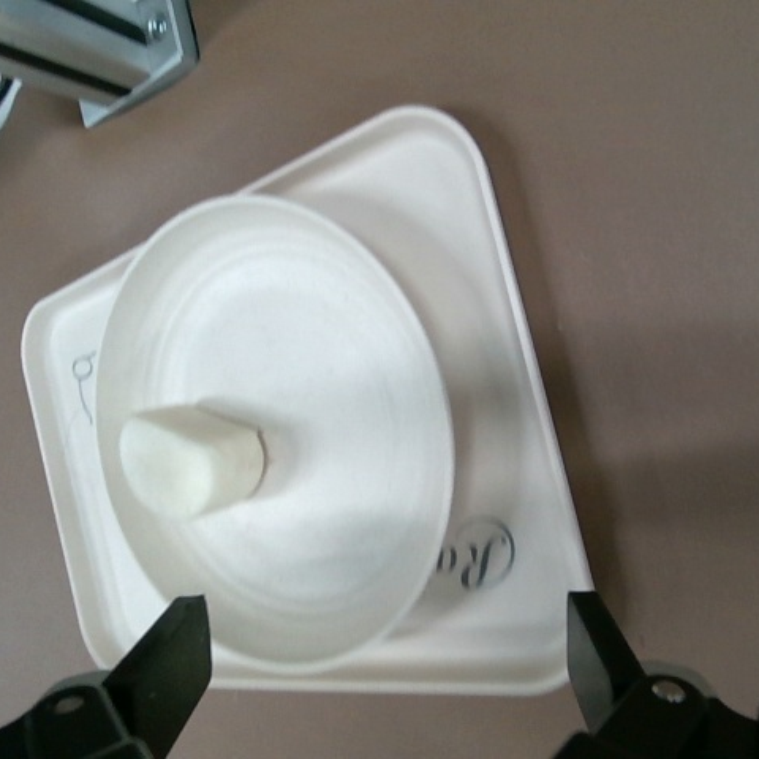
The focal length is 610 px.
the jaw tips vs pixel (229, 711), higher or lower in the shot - higher
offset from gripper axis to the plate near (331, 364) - left 3.0 centimeters and up 5.5 centimeters
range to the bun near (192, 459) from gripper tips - 13.1 centimeters
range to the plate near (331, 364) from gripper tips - 12.5 centimeters
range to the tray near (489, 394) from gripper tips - 9.3 centimeters
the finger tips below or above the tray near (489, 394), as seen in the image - below
